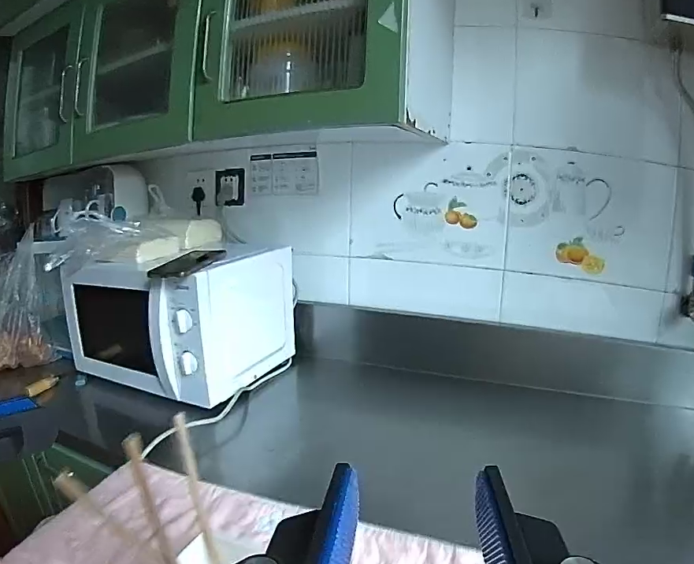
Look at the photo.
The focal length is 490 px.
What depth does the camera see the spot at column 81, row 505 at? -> Around 52.8 cm.
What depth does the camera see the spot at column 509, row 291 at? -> Around 94.2 cm.
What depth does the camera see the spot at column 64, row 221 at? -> Around 114.3 cm.
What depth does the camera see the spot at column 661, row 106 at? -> Around 74.8 cm.
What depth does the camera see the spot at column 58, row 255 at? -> Around 91.5 cm.
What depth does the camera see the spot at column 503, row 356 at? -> Around 94.6 cm.
